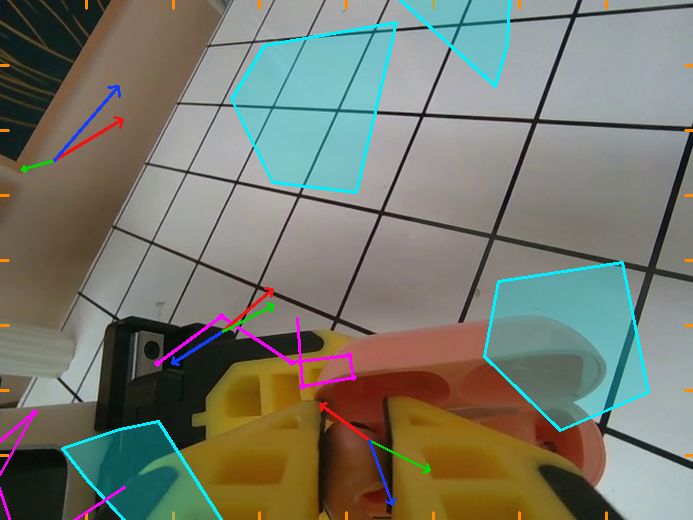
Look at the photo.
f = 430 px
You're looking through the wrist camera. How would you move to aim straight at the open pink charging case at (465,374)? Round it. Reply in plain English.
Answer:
Needs 1 inch right and 1 inch up to point at the open pink charging case at (465,374).
